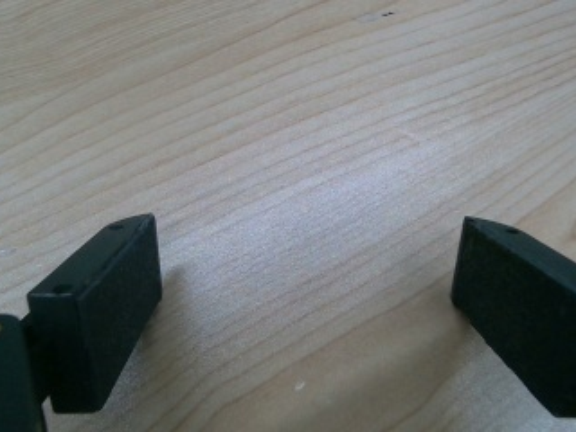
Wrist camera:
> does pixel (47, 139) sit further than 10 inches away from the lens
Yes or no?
no
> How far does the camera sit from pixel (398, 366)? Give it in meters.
0.14 meters.
